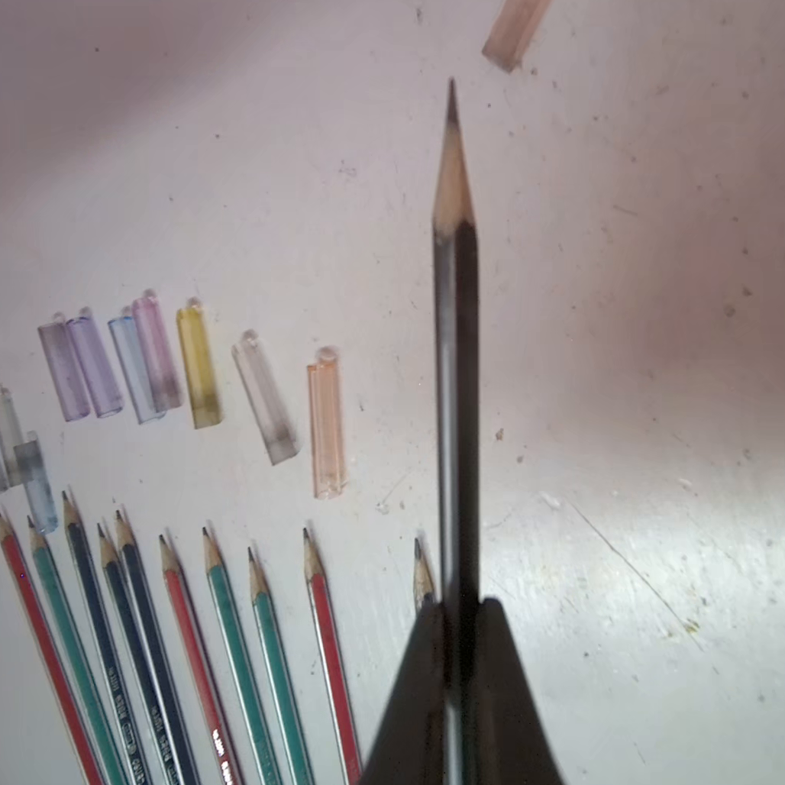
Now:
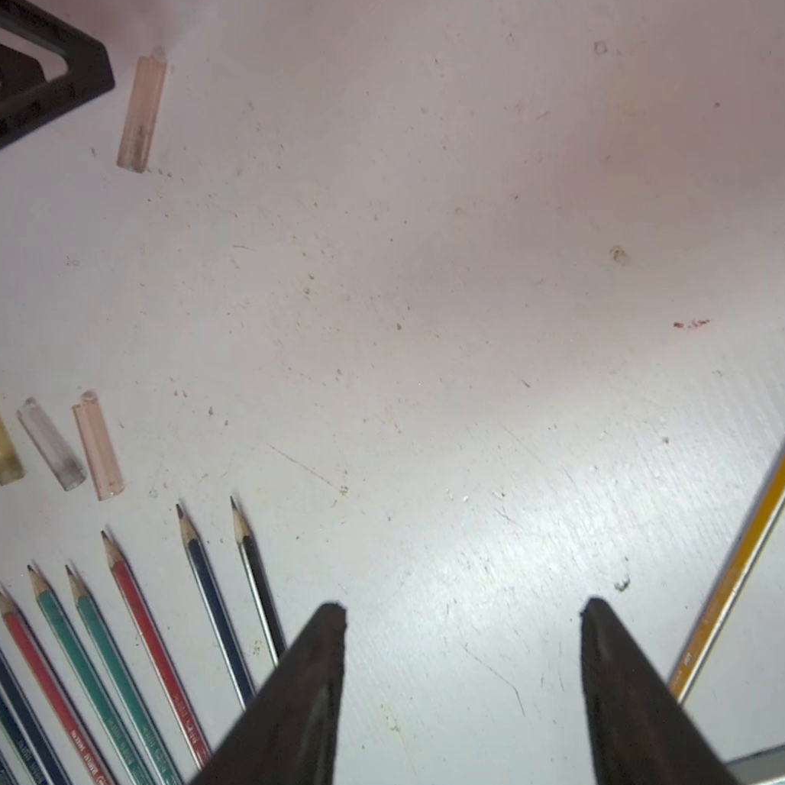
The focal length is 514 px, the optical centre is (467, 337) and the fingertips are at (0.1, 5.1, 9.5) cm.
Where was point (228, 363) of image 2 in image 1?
[547, 379]
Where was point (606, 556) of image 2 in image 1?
out of view
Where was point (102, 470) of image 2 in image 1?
[323, 454]
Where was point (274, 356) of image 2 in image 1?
[632, 393]
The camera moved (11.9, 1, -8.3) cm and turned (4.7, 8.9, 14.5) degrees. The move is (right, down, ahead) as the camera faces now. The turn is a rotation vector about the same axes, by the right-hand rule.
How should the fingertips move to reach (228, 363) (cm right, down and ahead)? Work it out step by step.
In image 1: (547, 379)
Lens distortion: small
Corrected for the turn = (547, 379) rotated by (-4.7, -8.9, -14.5) degrees = (481, 409)
Disparity in x = 481 - 228 = 253 px
Pixels from centre = 481 - 467 = 14 px
Depth = (focal length * move right - pixels from centre * move ahead) / disparity = (514 * 11.9 - 14 * (-8.3)) / 253 = (6116.6 - (-116.2)) / 253 = 6232.8 / 253 = 24.6 cm
Right of the camera = (x - centre x) * depth / focal length = (228 - 467) * 24.6 / 514 = -11.4 cm
Down from the camera = (y - centre y) * depth / focal length = (363 - 337) * 24.6 / 514 = 1.2 cm
Offset = (right, down, depth) - fingertips = (-11.4, 1.2, 24.6) - (0.1, 5.1, 9.5) = (-11.5, -3.9, 15.1) cm
If I closed now, would that point be between the fingertips? no
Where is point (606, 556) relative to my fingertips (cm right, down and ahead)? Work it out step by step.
In image 1: out of view, so can't triangulate
Estimated depth: about 21.3 cm
Right of the camera: about 5.8 cm
Down from the camera: about 8.5 cm
Offset = (right, down, depth) - fingertips = (5.8, 8.5, 21.3) - (0.1, 5.1, 9.5) = (5.7, 3.4, 11.8) cm
If I closed now, would that point be between the fingertips? no
